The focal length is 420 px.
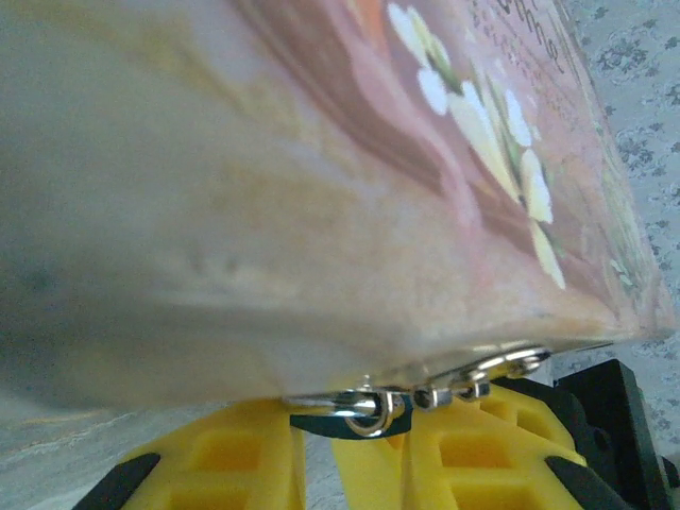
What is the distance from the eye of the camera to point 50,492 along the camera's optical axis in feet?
0.383

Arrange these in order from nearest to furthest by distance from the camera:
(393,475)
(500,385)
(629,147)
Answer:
(393,475) < (500,385) < (629,147)

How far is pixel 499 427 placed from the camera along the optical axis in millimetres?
71

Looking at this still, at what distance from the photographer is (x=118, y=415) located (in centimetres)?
13.2

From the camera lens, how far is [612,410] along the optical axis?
13.3 cm

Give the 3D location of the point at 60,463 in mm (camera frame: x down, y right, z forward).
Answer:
(60, -82, 119)

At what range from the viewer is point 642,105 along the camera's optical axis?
0.489 metres

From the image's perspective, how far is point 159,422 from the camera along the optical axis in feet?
0.466

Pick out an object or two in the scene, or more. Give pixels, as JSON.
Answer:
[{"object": "tiny blue padlock", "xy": [319, 422]}]

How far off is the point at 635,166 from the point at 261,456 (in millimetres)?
591

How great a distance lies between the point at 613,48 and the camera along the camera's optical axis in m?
0.496

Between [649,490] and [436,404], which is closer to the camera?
[436,404]

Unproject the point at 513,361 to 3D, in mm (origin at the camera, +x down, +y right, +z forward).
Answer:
(20, 32, 78)

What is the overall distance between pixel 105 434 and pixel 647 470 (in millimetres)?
162

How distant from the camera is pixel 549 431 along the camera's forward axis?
0.114m

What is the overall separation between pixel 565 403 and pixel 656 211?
50.0cm

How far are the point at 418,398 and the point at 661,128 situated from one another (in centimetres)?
56.8
